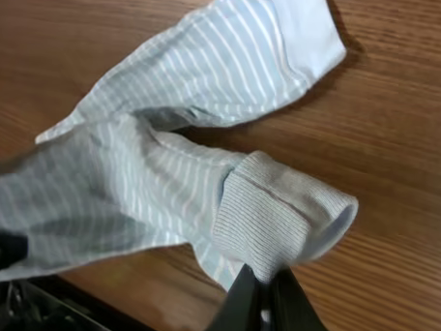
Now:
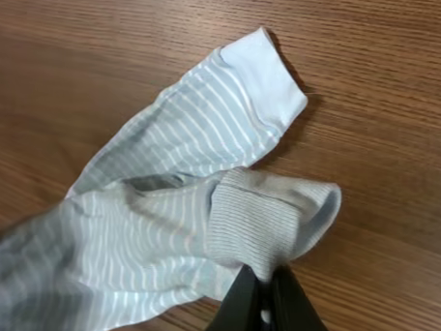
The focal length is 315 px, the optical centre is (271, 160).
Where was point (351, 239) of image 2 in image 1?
[384, 194]
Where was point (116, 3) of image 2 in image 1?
out of view
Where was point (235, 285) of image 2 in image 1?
on the gripper
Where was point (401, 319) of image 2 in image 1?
[437, 279]
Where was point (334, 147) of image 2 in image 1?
[367, 93]
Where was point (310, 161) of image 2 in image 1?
[340, 110]
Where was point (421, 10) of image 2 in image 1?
out of view
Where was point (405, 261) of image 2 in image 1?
out of view
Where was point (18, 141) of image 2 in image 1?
[43, 102]
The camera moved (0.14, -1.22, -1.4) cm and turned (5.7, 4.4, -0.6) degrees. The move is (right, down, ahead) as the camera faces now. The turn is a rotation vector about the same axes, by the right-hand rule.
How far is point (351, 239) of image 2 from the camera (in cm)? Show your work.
Same point in image 1: (384, 194)
Lens distortion: small
Corrected for the turn = (384, 194) rotated by (-5.7, -4.4, 0.6) degrees = (358, 226)
Shift in y = 226 - 239 = -13 px
Pixels from centre = 226 - 160 = 66 px
Depth = (focal length * move down - pixels from centre * move ahead) / shift = (315 * (-1.22) - 66 * (-1.4)) / (-13) = (-384.3 - (-92.4)) / (-13) = -291.9 / (-13) = 22.5 cm
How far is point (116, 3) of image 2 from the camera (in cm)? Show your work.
Same point in image 1: out of view, so can't triangulate
Estimated depth ~ 24.7 cm
